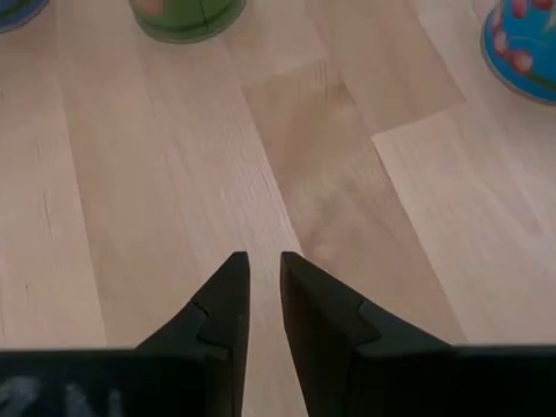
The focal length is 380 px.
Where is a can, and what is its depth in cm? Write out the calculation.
Pixel: (177, 21)
Edges: (137, 21), (233, 21)
Span in the image = 233 − 137 = 96 px
Actual span ≈ 5.3 cm
Distance from the camera = focal length × actual span / span in the image = 380 × 5.3 / 96 = 21.0 cm
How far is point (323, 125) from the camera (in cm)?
17.7
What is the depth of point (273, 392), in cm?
14.7
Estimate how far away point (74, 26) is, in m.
0.219
